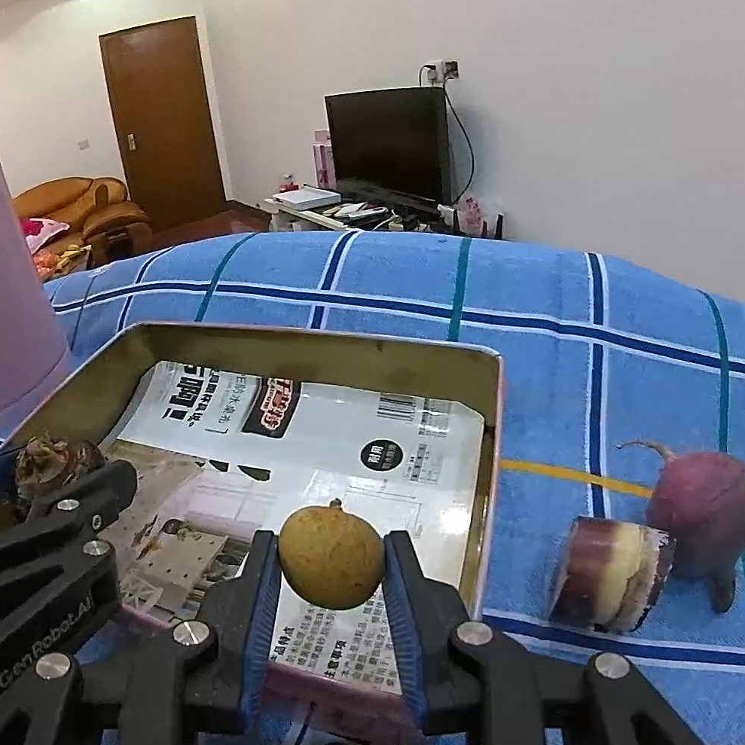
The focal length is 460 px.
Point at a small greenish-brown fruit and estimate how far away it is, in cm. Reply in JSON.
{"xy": [331, 557], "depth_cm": 10.3}
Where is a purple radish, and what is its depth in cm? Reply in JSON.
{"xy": [708, 503], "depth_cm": 11.9}
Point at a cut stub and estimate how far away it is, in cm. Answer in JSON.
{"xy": [612, 571], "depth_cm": 11.8}
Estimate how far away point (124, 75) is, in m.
2.911
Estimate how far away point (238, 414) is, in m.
0.240
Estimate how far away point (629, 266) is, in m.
0.216
